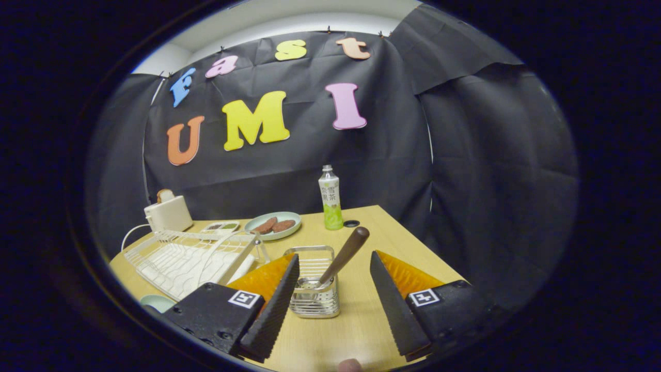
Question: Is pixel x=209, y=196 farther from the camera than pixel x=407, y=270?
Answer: Yes.

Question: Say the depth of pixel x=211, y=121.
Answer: ~0.648 metres.

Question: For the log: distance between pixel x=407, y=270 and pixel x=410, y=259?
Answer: ~0.212 metres.

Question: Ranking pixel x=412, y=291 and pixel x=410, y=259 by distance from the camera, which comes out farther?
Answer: Pixel x=410, y=259.

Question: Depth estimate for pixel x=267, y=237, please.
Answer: ~0.424 metres.

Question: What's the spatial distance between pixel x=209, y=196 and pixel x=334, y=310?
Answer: ~0.879 metres.

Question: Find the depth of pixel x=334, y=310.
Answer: ~0.166 metres.

